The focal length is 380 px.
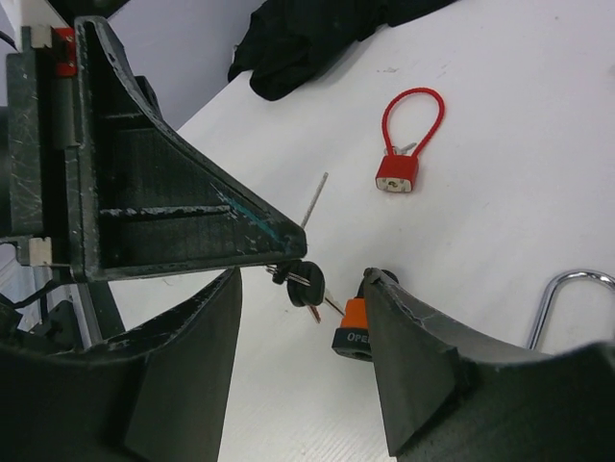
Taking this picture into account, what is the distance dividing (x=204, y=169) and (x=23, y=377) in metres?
0.118

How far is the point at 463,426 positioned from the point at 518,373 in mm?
23

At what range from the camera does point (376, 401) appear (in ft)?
0.848

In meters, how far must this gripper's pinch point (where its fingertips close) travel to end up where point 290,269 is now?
0.016

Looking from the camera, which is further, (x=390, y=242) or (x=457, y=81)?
(x=457, y=81)

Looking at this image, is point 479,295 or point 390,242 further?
point 390,242

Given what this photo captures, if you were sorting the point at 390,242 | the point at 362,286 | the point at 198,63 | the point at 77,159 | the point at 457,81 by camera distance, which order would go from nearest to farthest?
the point at 77,159 < the point at 362,286 < the point at 390,242 < the point at 457,81 < the point at 198,63

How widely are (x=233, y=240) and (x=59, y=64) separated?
92mm

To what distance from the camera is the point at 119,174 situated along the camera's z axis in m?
0.143

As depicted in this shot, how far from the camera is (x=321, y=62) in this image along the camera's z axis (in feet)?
1.566

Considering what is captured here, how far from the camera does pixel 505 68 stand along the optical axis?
0.374 meters

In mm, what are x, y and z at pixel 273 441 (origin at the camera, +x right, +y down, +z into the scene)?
(-25, 154, 274)

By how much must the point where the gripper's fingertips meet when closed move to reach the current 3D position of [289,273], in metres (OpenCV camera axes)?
(-0.006, 0.002, 0.017)

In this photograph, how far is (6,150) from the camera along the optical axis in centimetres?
13.5

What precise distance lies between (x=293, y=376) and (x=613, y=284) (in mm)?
227

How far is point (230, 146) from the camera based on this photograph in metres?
0.514

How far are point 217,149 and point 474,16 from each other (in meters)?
0.362

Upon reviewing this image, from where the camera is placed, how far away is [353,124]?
427 mm

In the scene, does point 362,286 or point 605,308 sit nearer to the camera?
point 605,308

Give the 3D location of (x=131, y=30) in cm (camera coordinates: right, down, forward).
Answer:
(-26.6, -30.4, 56.0)

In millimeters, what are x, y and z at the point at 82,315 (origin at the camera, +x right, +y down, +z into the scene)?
(-271, 100, 447)

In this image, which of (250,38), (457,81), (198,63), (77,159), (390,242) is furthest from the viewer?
(198,63)

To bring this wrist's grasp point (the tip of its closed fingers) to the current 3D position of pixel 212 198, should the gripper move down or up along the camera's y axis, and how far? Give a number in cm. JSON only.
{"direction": "up", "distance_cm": 3.0}

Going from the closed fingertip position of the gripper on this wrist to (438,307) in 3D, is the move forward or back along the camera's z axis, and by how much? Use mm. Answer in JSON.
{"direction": "forward", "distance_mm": 126}

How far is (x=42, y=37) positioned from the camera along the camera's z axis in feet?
0.431

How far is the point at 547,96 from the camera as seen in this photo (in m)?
0.334

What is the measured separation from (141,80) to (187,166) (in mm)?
67
